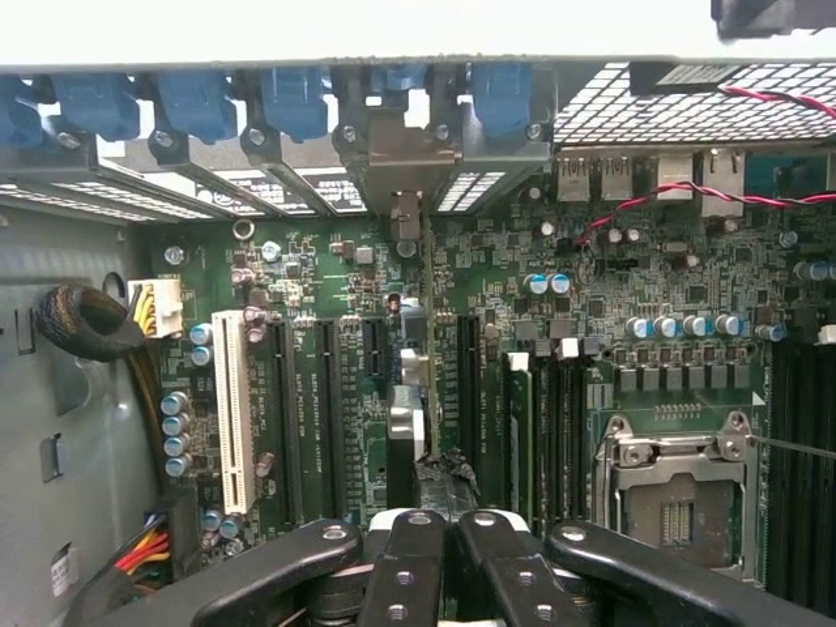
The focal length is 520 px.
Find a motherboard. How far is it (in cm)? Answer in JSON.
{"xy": [596, 371], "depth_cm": 23.0}
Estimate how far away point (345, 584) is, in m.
0.09
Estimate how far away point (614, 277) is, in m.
0.23
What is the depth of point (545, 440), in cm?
22.9
